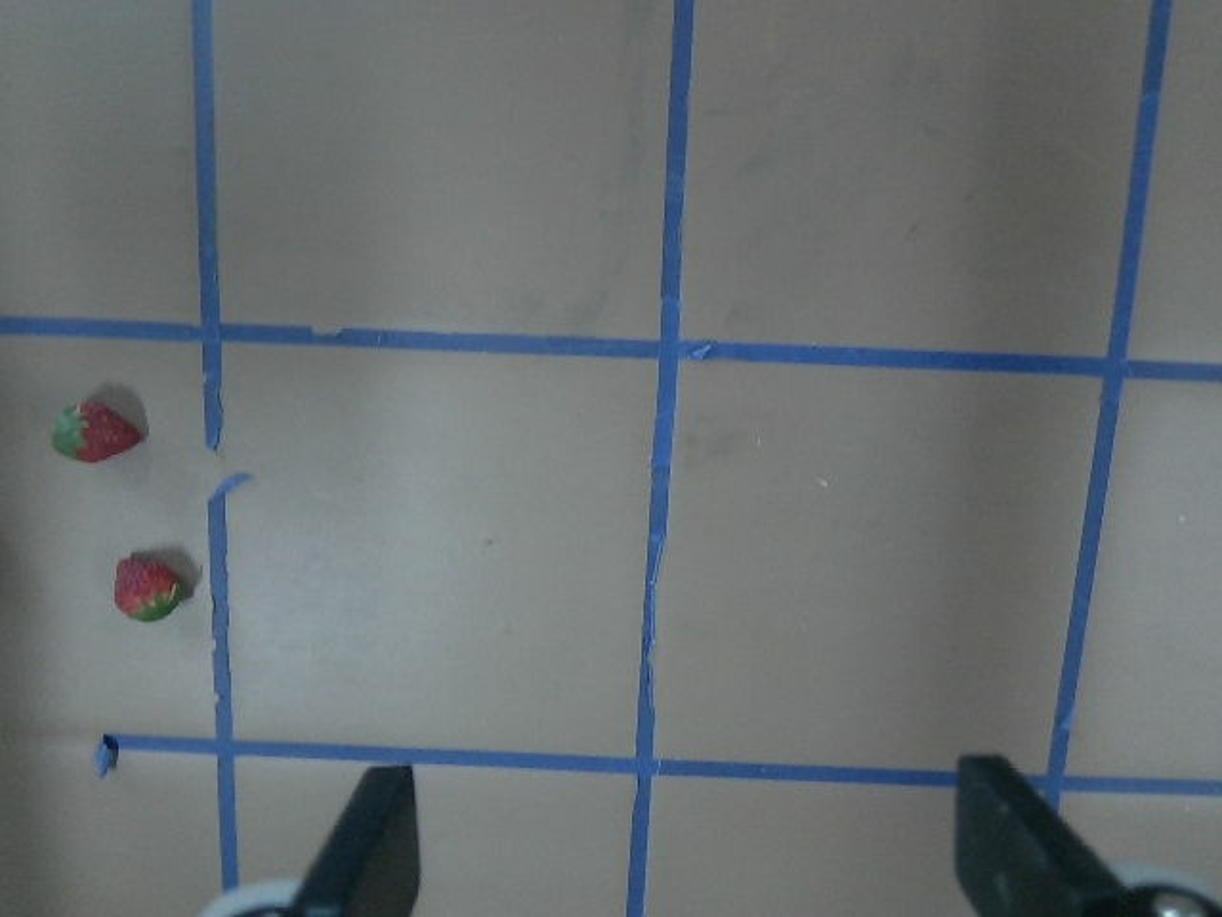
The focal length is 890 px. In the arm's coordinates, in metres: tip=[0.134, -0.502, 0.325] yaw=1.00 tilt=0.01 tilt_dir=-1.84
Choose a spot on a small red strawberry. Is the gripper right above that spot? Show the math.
Small red strawberry: at (90, 434)
Where the gripper would land: (646, 503)
Gap right in the picture: about -0.285 m
Gap up in the picture: about 0.045 m
Picture right, in the arm's axes = (cos(yaw), sin(yaw)) = (cos(1.00), sin(1.00)) = (0.540, 0.841)
Picture up, in the arm's axes = (-sin(yaw), cos(yaw)) = (-0.841, 0.540)
Move = gap right * picture right + gap up * picture up = -0.285 * (0.540, 0.841) + 0.045 * (-0.841, 0.540) = (-0.192, -0.215) m
Goal = tip + move = (0.134, -0.502) + (-0.192, -0.215) = (-0.058, -0.717) m
Length of the move = sqrt((-0.192)^2 + (-0.215)^2) = 0.288 m
Lined up (within 0.02 m)? 0.288 >= 0.02, so no
